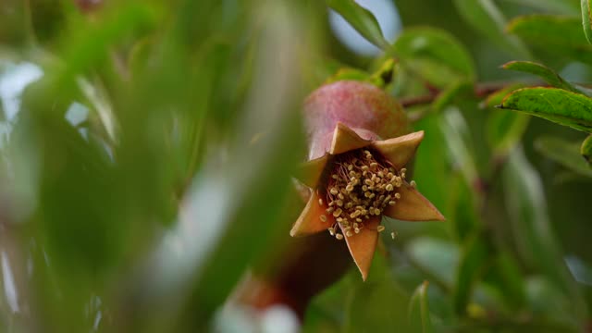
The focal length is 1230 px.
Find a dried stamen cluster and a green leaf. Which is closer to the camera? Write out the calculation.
Dried stamen cluster: pixel (360, 191), depth ~ 31.6 cm
Green leaf: pixel (536, 227), depth ~ 39.2 cm
Compare the depths: 31.6 < 39.2
Closer to the camera: dried stamen cluster
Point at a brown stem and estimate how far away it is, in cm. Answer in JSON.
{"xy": [436, 92], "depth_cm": 36.3}
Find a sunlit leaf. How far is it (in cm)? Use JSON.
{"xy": [541, 74], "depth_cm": 29.0}
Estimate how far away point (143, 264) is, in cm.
21.4
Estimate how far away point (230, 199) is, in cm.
20.7
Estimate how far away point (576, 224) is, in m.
0.46
